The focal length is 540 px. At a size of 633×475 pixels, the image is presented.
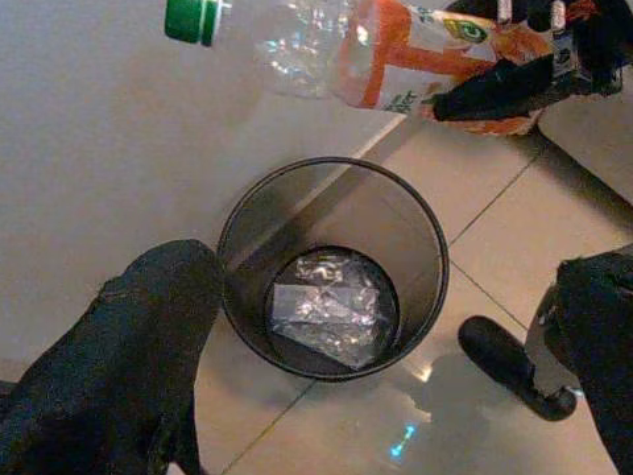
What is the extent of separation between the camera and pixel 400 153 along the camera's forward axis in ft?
2.706

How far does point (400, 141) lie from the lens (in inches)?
32.56

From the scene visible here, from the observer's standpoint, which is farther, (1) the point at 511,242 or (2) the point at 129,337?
(1) the point at 511,242

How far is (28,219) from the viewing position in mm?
412

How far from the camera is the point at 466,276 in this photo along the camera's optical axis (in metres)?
0.789

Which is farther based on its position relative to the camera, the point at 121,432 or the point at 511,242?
the point at 511,242

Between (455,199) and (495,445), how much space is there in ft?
1.164

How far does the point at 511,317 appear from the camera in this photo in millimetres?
777

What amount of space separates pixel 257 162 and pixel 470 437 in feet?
1.553

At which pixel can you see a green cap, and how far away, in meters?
[195, 5], 0.217 meters

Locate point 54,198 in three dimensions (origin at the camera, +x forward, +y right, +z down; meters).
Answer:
(0.416, -0.198, -0.030)

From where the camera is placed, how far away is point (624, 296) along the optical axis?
8.0 cm

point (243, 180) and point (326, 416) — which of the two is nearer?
point (243, 180)

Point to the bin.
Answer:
[228,279]

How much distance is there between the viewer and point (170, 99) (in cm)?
42.8

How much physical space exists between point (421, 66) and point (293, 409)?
590 mm

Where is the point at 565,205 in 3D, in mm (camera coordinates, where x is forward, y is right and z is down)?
(813, 385, -50)

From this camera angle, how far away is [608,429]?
0.083 m

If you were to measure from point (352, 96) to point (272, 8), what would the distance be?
5.7 centimetres
